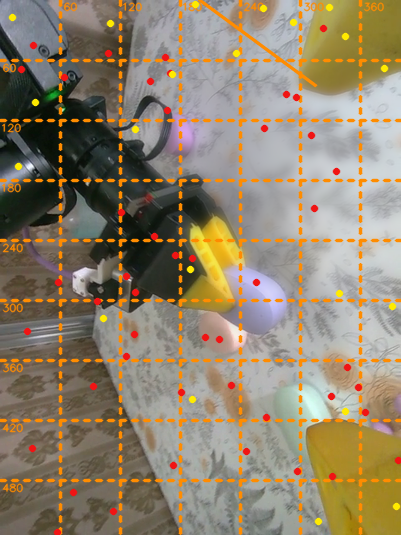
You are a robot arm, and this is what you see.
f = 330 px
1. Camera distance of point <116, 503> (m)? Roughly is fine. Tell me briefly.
0.50 m or so.
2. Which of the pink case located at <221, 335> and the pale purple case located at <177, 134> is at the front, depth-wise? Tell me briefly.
Looks like the pink case.
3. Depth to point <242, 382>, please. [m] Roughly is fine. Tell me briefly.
0.35 m from the camera.
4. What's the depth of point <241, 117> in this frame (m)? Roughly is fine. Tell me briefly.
Somewhere near 0.34 m.
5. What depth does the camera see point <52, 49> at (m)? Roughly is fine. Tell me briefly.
Approximately 0.21 m.
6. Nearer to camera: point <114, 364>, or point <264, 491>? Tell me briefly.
Point <264, 491>, I think.
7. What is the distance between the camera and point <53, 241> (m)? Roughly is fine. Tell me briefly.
I'd say 0.71 m.
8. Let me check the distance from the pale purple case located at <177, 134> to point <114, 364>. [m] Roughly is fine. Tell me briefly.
Looks like 0.49 m.
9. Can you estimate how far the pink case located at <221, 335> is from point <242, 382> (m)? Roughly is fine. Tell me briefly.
~0.06 m
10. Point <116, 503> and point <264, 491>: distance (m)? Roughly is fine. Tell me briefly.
Straight line: 0.30 m.
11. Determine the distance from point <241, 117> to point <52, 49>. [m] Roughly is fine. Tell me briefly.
roughly 0.19 m
